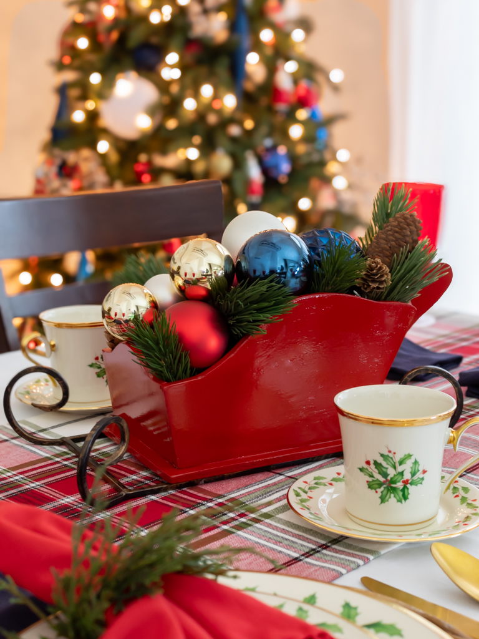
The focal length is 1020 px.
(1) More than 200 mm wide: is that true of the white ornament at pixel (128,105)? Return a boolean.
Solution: False
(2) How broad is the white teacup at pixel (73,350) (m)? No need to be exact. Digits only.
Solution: 0.09
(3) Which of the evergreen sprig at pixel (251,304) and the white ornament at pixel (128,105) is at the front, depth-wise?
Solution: evergreen sprig
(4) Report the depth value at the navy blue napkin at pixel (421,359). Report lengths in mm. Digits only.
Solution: 1003
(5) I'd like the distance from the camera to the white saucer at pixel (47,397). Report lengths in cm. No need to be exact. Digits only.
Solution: 94
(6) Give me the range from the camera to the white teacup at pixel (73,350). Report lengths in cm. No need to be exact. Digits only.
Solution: 92
